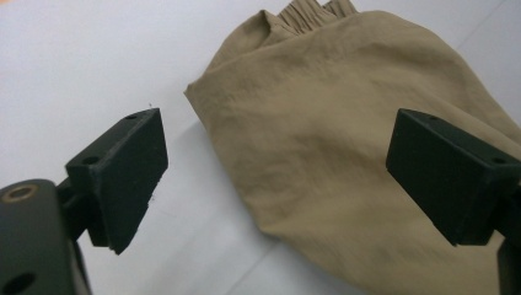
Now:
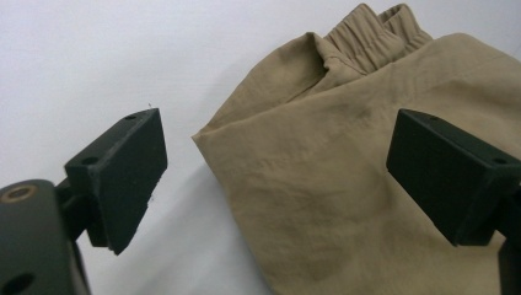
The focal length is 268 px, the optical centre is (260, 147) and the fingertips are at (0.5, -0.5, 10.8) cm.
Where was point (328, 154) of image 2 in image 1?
[275, 91]
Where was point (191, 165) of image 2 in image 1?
[185, 122]
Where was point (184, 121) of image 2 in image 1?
[180, 91]
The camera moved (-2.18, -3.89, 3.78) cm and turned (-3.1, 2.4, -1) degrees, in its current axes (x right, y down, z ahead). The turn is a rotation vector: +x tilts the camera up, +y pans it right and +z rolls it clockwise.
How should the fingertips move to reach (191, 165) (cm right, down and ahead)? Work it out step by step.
Match in image 1: (185, 122)
Lens distortion: small
Corrected for the turn = (185, 122) rotated by (3.1, -2.4, 1) degrees = (173, 105)
Shift in y = 105 - 165 = -60 px
Pixels from centre = 105 - 147 = -42 px
Depth = (focal length · move down - pixels from centre · move ahead) / shift = (268 · (-3.89) - (-42) · 3.78) / (-60) = (-1042.52 - (-158.76)) / (-60) = -883.76 / (-60) = 14.7 cm
Right of the camera = (x - centre x) · depth / focal length = (191 - 260) · 14.7 / 268 = -3.8 cm
Down from the camera = (y - centre y) · depth / focal length = (165 - 147) · 14.7 / 268 = 1.0 cm
Offset = (right, down, depth) - fingertips = (-3.8, 1.0, 14.7) - (0.5, -0.5, 10.8) = (-4.3, 1.5, 3.9) cm
Between the fingers? no
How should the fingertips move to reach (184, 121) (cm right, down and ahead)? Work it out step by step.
Match in image 1: (180, 91)
Lens distortion: small
Corrected for the turn = (180, 91) rotated by (3.1, -2.4, 1) degrees = (168, 73)
Shift in y = 73 - 121 = -48 px
Pixels from centre = 73 - 147 = -74 px
Depth = (focal length · move down - pixels from centre · move ahead) / shift = (268 · (-3.89) - (-74) · 3.78) / (-48) = (-1042.52 - (-279.72)) / (-48) = -762.8 / (-48) = 15.9 cm
Right of the camera = (x - centre x) · depth / focal length = (184 - 260) · 15.9 / 268 = -4.5 cm
Down from the camera = (y - centre y) · depth / focal length = (121 - 147) · 15.9 / 268 = -1.5 cm
Offset = (right, down, depth) - fingertips = (-4.5, -1.5, 15.9) - (0.5, -0.5, 10.8) = (-5.0, -1.0, 5.1) cm
Between the fingers? no
